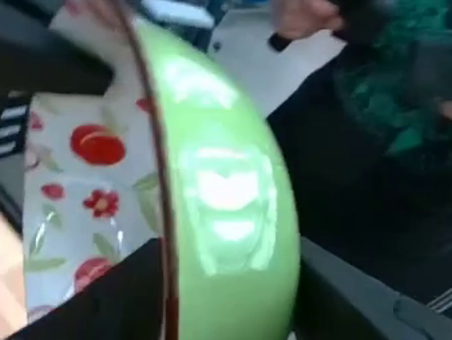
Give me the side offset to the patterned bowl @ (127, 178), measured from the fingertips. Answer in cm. Left 3.0 cm.
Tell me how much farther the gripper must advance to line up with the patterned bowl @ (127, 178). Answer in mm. 48 mm.
